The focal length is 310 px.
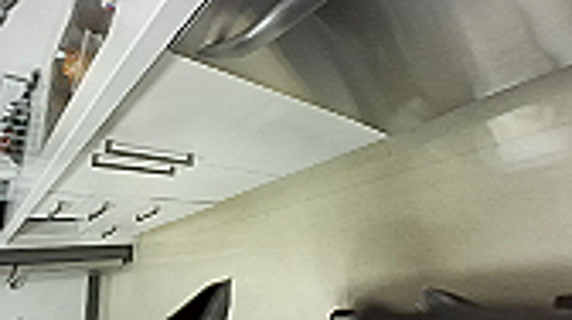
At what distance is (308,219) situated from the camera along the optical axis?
1.278 meters

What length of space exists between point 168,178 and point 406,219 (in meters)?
0.822

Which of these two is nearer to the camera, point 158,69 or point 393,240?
point 158,69

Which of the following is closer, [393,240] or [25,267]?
[393,240]

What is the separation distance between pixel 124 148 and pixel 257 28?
614 mm

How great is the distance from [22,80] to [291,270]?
1476 millimetres

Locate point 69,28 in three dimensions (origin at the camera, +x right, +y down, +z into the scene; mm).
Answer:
(-735, -447, 1043)

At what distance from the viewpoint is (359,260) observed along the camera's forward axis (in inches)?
42.61

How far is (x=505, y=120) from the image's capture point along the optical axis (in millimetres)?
840

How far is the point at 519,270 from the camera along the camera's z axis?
776 millimetres

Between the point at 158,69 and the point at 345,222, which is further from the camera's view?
the point at 345,222

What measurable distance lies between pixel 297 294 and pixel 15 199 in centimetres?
133.0

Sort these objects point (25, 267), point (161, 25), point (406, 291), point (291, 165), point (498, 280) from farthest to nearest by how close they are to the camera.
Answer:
point (25, 267)
point (291, 165)
point (406, 291)
point (498, 280)
point (161, 25)

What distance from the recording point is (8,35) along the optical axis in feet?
3.818

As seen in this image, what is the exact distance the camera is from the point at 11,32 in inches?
45.28

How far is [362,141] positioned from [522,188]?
0.436m

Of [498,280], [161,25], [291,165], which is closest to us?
[161,25]

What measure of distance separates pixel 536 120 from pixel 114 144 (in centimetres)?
108.8

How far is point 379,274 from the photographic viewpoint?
1.022m

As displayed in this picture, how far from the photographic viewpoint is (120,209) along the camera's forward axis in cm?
148.0

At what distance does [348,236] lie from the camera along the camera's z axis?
1127 mm

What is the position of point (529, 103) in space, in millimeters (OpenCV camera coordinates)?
(644, -148, 807)

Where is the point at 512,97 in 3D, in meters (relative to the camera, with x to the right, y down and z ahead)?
(0.619, -0.171, 0.835)
